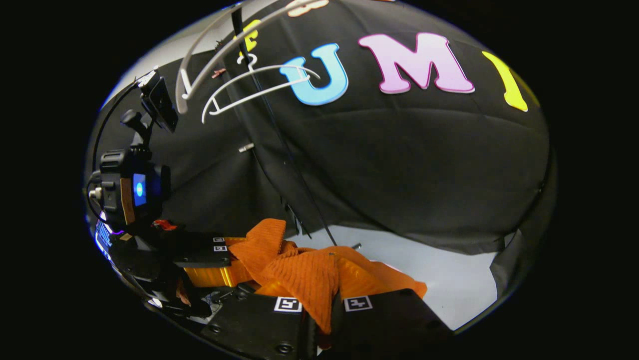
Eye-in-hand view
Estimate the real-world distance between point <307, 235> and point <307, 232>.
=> 3.4 cm
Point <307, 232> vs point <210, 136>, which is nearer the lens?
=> point <210, 136>
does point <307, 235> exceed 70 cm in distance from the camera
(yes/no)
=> yes
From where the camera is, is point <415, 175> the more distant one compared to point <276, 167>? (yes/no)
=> no
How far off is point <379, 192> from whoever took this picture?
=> 73.4 cm
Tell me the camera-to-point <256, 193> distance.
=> 109.8 cm
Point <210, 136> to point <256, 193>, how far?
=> 56.6 cm
